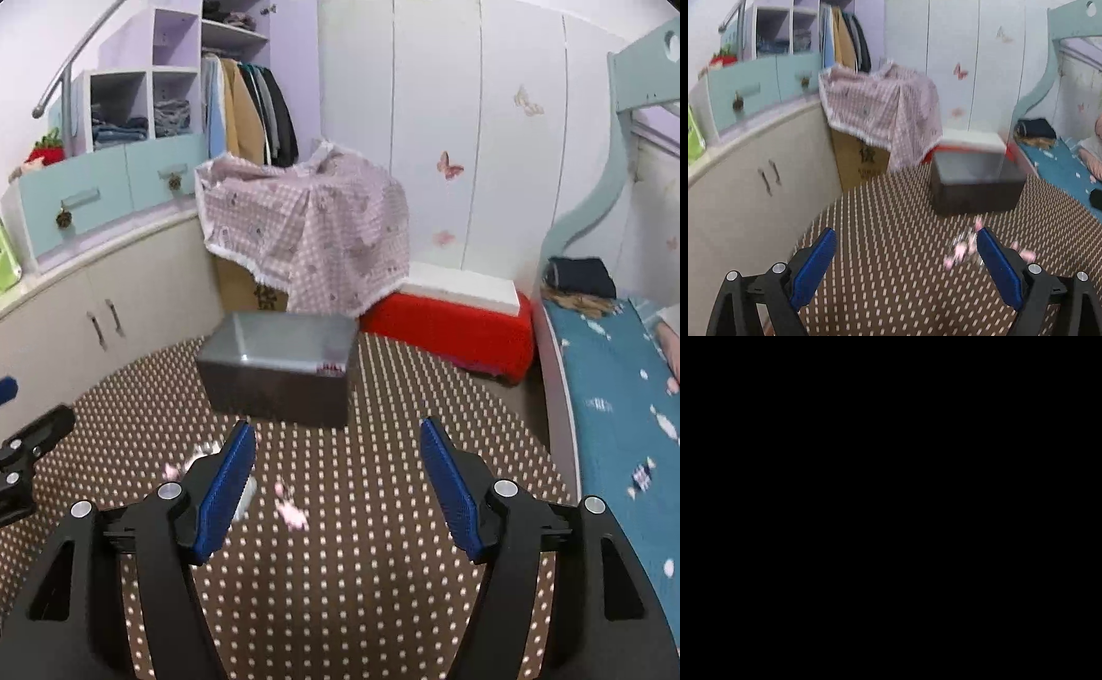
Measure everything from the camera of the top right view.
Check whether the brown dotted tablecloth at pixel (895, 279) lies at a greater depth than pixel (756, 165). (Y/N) N
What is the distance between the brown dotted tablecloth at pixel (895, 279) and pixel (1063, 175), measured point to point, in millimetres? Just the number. 1226
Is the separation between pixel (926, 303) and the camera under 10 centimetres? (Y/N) N
